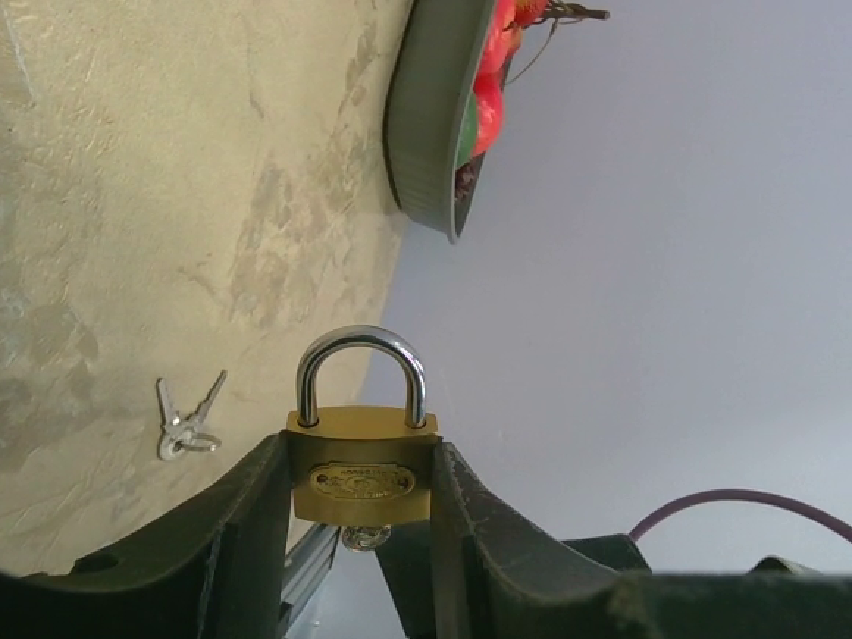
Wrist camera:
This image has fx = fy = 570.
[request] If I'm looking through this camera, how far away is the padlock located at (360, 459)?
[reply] About 13.9 cm
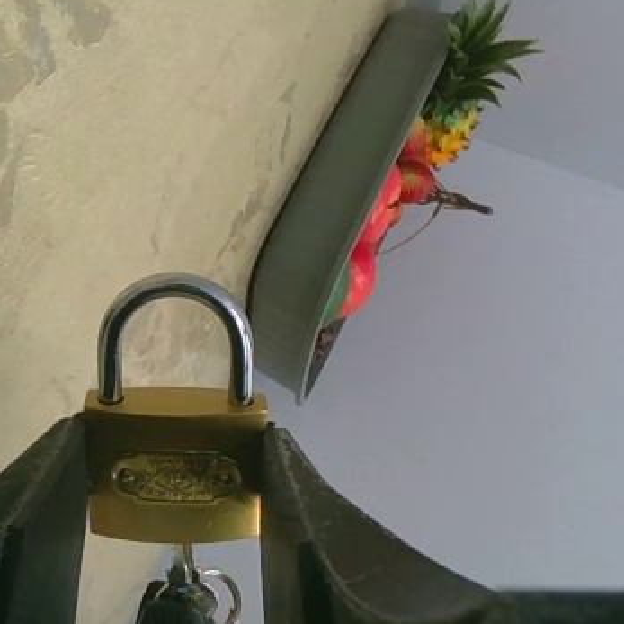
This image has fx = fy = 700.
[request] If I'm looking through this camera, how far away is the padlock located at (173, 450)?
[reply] About 14.0 cm
